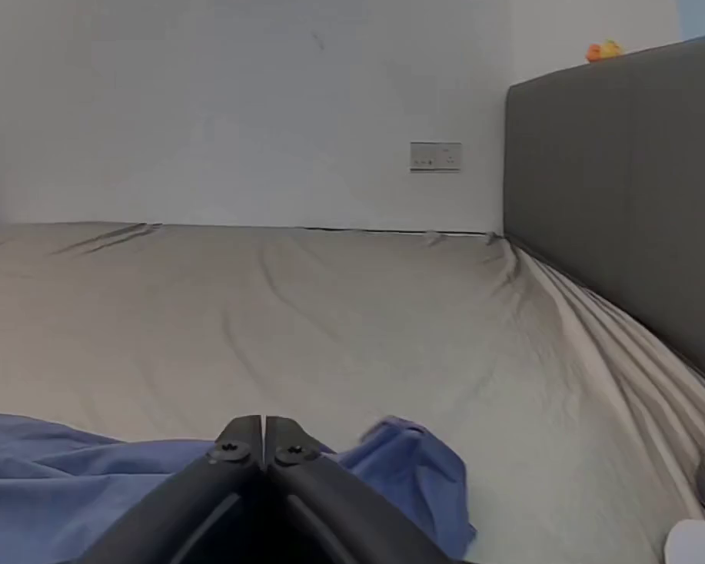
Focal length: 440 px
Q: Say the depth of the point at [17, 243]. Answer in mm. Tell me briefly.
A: The distance from the camera to the point at [17, 243] is 1146 millimetres.
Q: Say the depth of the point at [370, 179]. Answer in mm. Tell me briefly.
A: The distance from the camera to the point at [370, 179] is 1442 millimetres.
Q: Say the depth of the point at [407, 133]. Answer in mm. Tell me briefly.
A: The distance from the camera to the point at [407, 133] is 1398 millimetres.
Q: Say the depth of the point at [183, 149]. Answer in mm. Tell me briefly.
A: The distance from the camera to the point at [183, 149] is 1376 millimetres.
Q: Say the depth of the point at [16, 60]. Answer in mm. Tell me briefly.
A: The distance from the camera to the point at [16, 60] is 1200 millimetres.
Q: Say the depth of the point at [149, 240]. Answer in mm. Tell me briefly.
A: The distance from the camera to the point at [149, 240] is 1243 millimetres.
